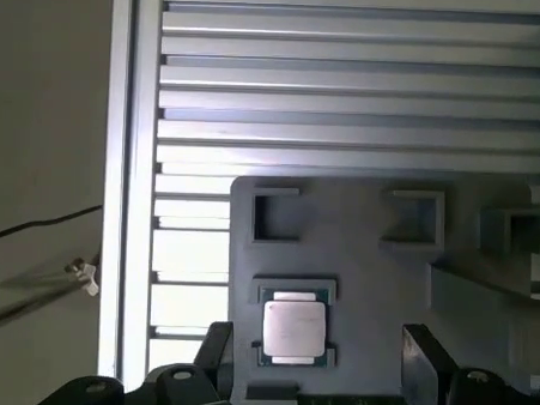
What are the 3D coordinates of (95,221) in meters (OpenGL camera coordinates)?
(-0.430, -0.045, -1.173)

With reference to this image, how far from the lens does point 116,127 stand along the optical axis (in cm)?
34.6

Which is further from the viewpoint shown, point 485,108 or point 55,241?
point 55,241

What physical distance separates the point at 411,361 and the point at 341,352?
209 millimetres

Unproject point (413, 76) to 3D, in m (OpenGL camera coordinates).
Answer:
(0.106, 0.093, -0.344)

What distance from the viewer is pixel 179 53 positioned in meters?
0.348

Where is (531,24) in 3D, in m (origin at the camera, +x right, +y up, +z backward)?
(0.195, 0.133, -0.342)

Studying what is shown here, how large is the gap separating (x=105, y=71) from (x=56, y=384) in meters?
0.781

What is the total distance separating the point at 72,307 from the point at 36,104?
1.668 feet

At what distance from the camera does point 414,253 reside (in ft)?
1.105

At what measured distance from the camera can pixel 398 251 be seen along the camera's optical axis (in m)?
0.336

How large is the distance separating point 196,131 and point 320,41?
113 mm

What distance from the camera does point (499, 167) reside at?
1.125 feet

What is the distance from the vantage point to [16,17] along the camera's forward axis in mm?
1177

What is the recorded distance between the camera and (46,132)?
3.856ft

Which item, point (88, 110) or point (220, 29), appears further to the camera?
point (88, 110)

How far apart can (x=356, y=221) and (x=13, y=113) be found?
3.662 feet

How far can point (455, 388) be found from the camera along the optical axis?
0.102 metres

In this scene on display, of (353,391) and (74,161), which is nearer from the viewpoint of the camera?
(353,391)

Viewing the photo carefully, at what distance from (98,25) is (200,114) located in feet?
3.219

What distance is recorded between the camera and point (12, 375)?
46.50 inches
